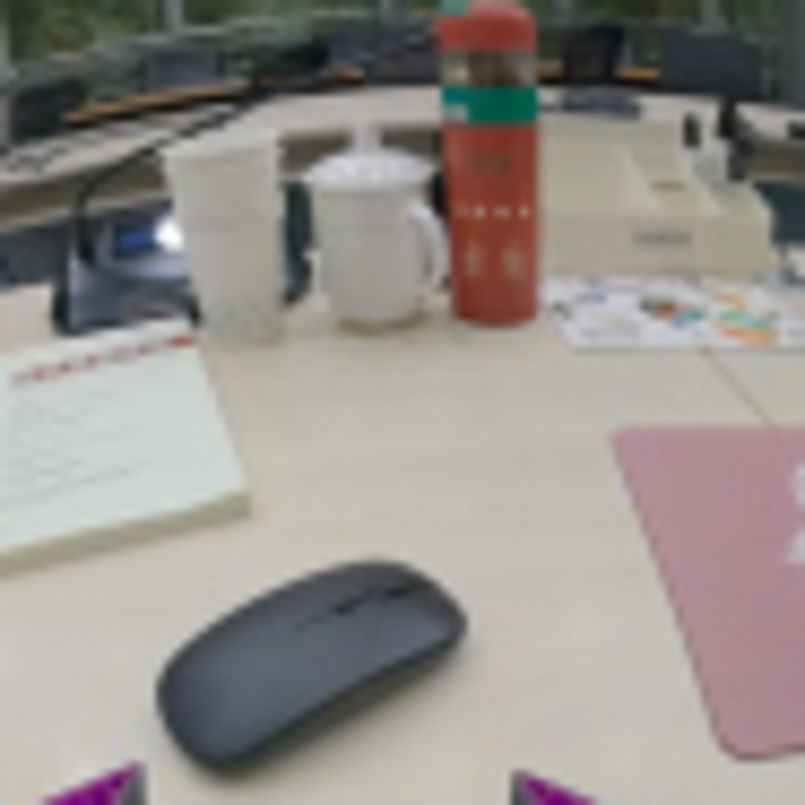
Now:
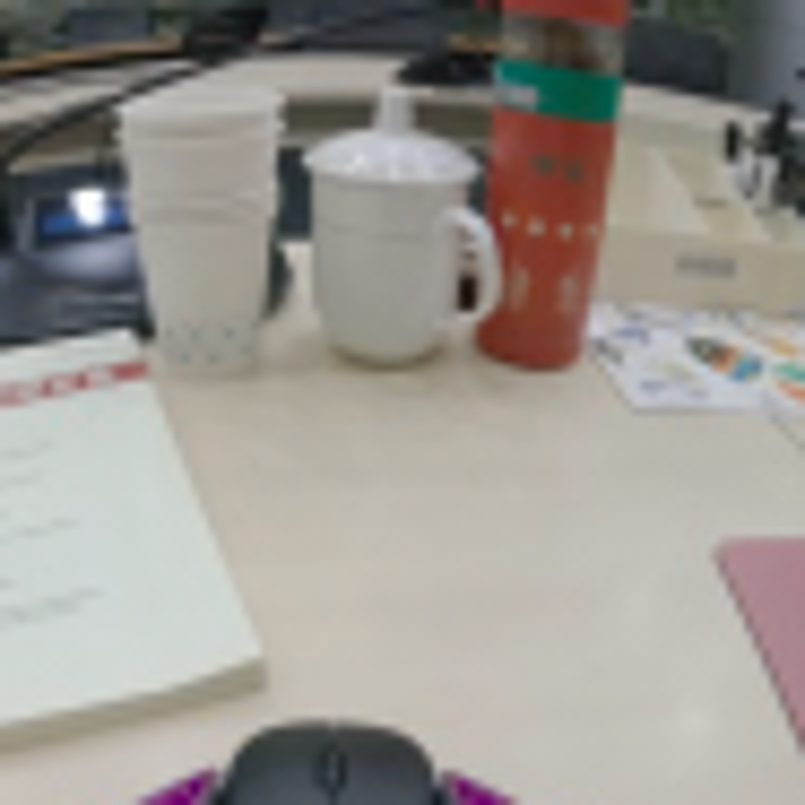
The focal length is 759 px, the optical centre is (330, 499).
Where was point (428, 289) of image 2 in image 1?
[402, 269]
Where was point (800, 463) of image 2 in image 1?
[715, 380]
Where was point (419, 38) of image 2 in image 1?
hidden
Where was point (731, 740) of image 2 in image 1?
[591, 548]
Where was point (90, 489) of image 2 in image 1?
[148, 410]
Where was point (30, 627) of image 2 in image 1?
[99, 485]
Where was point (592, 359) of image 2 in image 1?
[548, 316]
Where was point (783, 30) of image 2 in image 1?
out of view
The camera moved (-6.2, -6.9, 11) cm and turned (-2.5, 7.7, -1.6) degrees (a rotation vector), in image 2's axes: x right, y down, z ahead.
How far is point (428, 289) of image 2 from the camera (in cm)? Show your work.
Match in image 1: (402, 269)
Lens distortion: too large to triangulate
Estimated depth ≈ 37.0 cm
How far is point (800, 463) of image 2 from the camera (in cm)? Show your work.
Match in image 1: (715, 380)
Lens distortion: too large to triangulate
Estimated depth ≈ 34.3 cm
